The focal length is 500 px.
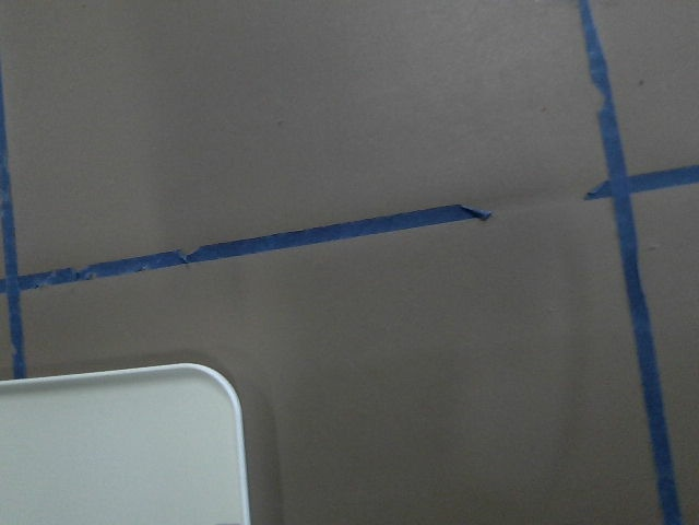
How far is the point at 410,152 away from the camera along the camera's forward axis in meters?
0.311

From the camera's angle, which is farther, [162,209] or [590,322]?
[162,209]

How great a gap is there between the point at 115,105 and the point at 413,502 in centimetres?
32.2

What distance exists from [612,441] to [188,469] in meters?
0.254

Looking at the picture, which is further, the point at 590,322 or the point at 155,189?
the point at 155,189

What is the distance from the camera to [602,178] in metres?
0.293

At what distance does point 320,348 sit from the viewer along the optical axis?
31.3cm

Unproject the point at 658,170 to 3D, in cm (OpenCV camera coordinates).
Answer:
(17.6, -5.2, 28.8)

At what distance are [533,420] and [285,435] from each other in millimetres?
148

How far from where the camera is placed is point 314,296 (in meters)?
0.316

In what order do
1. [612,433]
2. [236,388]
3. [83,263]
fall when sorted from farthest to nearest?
[83,263] → [236,388] → [612,433]

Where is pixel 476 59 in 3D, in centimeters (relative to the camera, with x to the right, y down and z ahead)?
(7.7, -12.3, 30.8)

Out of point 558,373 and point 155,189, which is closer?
point 558,373

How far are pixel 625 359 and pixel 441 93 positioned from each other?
0.619 feet

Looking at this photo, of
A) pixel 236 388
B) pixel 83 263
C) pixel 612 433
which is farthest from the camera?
pixel 83 263

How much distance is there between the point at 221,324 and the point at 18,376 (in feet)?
0.502

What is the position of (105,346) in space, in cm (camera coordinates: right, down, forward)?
(-16.4, 5.7, 33.7)

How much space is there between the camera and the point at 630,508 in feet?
0.919

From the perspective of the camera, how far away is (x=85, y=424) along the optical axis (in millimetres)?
333

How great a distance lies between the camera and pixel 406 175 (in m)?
0.311

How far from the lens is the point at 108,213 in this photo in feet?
1.123

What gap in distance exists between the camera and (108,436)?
1.082ft

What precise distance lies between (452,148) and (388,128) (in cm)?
4.2
